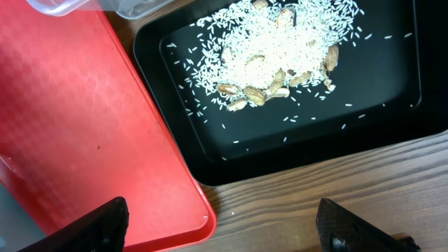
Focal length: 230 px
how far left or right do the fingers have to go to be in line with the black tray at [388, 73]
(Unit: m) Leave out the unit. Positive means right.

0.169

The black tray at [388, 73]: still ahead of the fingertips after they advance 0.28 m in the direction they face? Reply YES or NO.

NO.

